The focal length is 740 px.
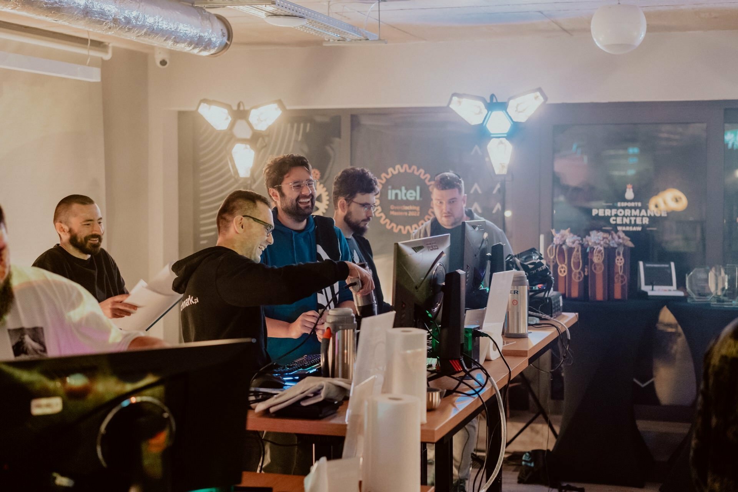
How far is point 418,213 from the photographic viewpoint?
5770 millimetres

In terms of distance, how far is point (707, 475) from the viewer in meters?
1.41

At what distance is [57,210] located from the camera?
400 cm

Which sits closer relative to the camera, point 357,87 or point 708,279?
point 708,279

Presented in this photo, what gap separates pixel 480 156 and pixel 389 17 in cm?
133

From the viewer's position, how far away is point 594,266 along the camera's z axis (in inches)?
177

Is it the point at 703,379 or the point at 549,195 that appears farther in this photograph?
the point at 549,195

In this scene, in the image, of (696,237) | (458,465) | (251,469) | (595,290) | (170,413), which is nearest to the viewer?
(170,413)

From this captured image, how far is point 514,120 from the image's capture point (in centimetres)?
528

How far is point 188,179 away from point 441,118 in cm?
216

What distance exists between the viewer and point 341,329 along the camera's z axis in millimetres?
2254

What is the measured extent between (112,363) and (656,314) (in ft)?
15.1

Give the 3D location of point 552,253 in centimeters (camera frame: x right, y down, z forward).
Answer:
(133, 6, 541)

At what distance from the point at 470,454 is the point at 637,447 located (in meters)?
1.15

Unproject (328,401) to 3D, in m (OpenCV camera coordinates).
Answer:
(-0.11, 0.43, 2.09)

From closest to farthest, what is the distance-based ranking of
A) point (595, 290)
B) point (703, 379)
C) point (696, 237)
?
point (703, 379)
point (595, 290)
point (696, 237)

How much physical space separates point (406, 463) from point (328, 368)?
25.7 inches

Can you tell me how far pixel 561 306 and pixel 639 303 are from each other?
1.68ft

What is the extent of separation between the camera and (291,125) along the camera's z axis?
596cm

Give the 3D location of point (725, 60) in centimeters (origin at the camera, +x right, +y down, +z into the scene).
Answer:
(248, -129, 518)

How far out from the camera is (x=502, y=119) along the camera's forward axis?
5270mm

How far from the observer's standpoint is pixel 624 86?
534 centimetres

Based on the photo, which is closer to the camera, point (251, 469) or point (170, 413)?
point (170, 413)
